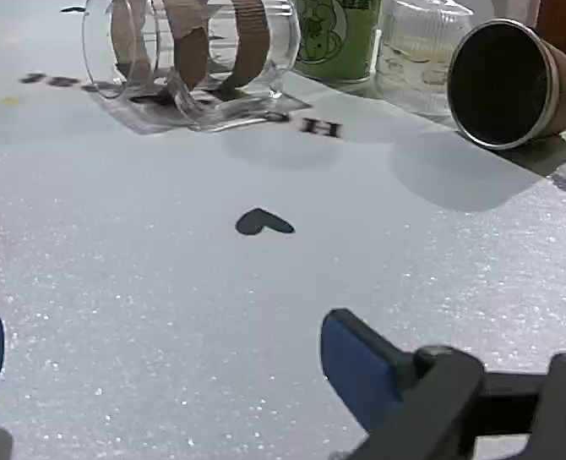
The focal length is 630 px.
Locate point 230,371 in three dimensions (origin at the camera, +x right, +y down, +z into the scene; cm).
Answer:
(-1.5, 4.2, 18.4)

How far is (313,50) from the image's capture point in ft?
1.522

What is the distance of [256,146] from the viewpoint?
0.339m

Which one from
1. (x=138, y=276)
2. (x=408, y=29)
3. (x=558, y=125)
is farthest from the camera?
(x=408, y=29)

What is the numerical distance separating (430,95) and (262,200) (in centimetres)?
20.2

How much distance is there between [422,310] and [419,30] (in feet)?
0.850

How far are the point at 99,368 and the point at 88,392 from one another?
11mm

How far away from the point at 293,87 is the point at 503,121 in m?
0.151

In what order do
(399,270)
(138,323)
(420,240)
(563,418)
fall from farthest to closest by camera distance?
(420,240), (399,270), (138,323), (563,418)

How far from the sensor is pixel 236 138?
0.345 meters

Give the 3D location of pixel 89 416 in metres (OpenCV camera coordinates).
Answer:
(-0.050, 0.051, 0.157)

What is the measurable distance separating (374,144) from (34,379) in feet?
0.840

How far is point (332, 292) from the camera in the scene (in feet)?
0.746

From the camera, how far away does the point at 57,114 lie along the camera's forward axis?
0.340m

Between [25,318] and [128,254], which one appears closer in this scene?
[25,318]

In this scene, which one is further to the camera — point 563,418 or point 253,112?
point 253,112

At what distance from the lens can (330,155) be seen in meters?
0.344

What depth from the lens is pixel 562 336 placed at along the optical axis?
22.1 cm

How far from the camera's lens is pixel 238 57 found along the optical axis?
0.380 meters

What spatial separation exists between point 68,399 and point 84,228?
94 mm

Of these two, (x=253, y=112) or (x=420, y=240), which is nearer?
(x=420, y=240)

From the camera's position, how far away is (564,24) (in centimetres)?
296.0

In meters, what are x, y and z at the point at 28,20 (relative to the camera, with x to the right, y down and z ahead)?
(-0.240, -0.199, 0.539)
